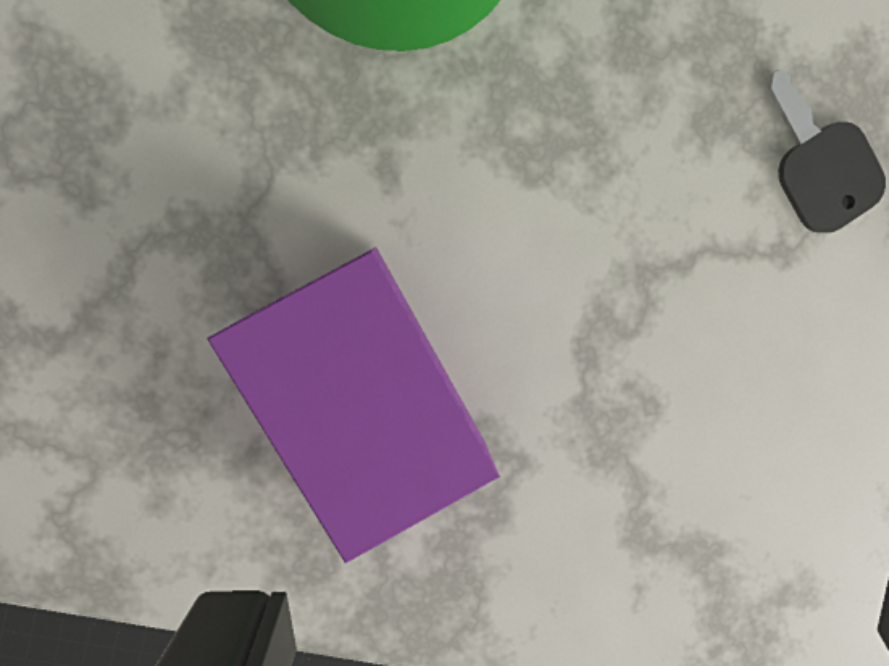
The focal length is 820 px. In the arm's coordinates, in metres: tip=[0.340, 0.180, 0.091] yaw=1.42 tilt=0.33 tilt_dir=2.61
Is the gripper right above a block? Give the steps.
Block: pixel (357, 403)
Where the gripper would land: (487, 412)
Error right in the picture: about -0.033 m
Error up in the picture: about 0.011 m
Picture right, in the arm's axes = (cos(yaw), sin(yaw)) = (cos(1.42), sin(1.42)) = (0.150, 0.989)
Picture up, in the arm's axes = (-sin(yaw), cos(yaw)) = (-0.989, 0.150)
Move = error right * picture right + error up * picture up = -0.033 * (0.150, 0.989) + 0.011 * (-0.989, 0.150) = (-0.016, -0.031) m
New position = tip + move = (0.340, 0.180) + (-0.016, -0.031) = (0.324, 0.149) m
Length of the move = sqrt((-0.016)^2 + (-0.031)^2) = 0.035 m
Lined up (within 0.02 m)? 0.035 >= 0.02, so no
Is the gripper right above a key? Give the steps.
Key: pixel (825, 165)
Where the gripper would land: (487, 412)
Error right in the picture: about 0.094 m
Error up in the picture: about 0.064 m
Picture right, in the arm's axes = (cos(yaw), sin(yaw)) = (cos(1.42), sin(1.42)) = (0.150, 0.989)
Picture up, in the arm's axes = (-sin(yaw), cos(yaw)) = (-0.989, 0.150)
Move = error right * picture right + error up * picture up = 0.094 * (0.150, 0.989) + 0.064 * (-0.989, 0.150) = (-0.049, 0.103) m
New position = tip + move = (0.340, 0.180) + (-0.049, 0.103) = (0.291, 0.283) m
Length of the move = sqrt((-0.049)^2 + 0.103^2) = 0.114 m
Lined up (within 0.02 m)? 0.114 >= 0.02, so no
